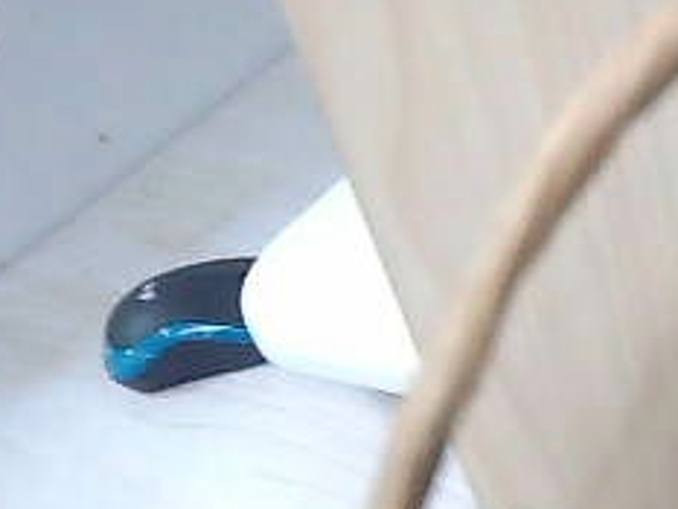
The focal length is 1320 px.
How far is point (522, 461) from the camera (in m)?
0.177
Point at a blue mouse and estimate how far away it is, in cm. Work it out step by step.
Location: (176, 327)
Edges: (168, 271), (195, 375)
Size in pixels = √((195 − 168)² + (375 − 271)²) = 107 px
Physical size ≈ 4.9 cm
Depth = focal length × physical size / size in pixels = 1320 × 4.9 / 107 = 60.4 cm
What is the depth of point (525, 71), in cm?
12.3
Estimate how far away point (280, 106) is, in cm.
75.6
